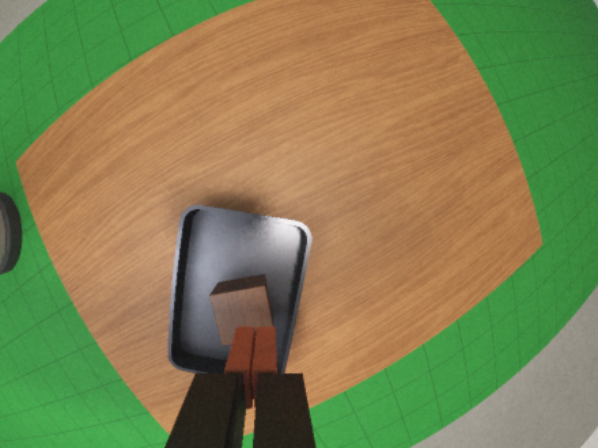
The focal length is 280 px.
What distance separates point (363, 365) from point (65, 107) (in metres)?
0.38

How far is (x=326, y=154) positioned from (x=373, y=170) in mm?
41

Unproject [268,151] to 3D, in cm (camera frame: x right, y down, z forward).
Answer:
(-2.3, -5.7, 21.8)

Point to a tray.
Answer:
(226, 259)

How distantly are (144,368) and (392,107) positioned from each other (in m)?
0.33

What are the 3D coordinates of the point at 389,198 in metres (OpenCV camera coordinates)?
(0.076, -0.022, 0.231)

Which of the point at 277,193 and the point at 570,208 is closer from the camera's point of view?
the point at 277,193

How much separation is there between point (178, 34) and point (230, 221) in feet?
0.60

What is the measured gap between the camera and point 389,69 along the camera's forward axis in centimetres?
22.8

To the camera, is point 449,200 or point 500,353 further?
point 500,353

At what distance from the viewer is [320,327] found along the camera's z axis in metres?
0.23

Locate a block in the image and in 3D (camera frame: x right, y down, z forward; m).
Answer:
(241, 306), at (-0.038, 0.054, 0.179)

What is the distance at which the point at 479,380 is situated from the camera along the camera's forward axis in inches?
10.11

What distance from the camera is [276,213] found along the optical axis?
22.1 centimetres

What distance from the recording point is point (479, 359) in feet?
0.83

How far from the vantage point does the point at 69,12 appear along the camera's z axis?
0.607 feet

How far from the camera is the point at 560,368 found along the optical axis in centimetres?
131.4

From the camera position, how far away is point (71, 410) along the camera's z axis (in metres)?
0.20
